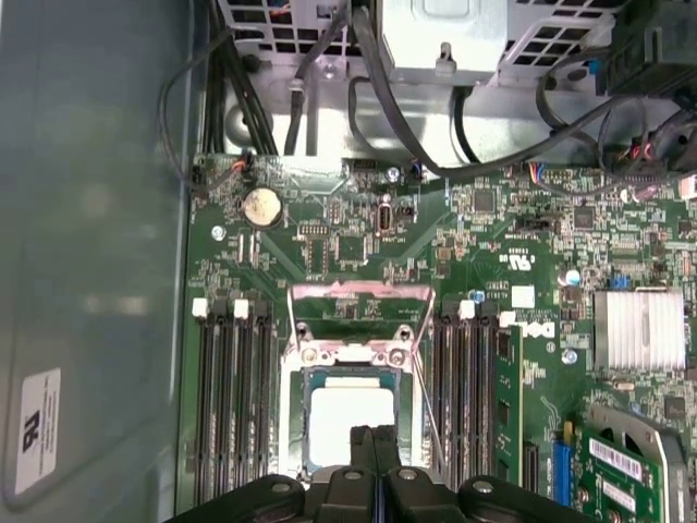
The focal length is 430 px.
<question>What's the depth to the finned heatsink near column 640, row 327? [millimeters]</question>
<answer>234 mm, roughly.</answer>
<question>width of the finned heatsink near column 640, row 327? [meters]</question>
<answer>Approximately 0.050 m.</answer>
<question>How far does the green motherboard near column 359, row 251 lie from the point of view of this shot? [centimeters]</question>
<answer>23.9 cm.</answer>
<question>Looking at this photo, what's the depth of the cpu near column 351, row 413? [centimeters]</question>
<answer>About 22.4 cm.</answer>
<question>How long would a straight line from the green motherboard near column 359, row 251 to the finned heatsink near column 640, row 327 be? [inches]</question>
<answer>Close to 6.3 in.</answer>
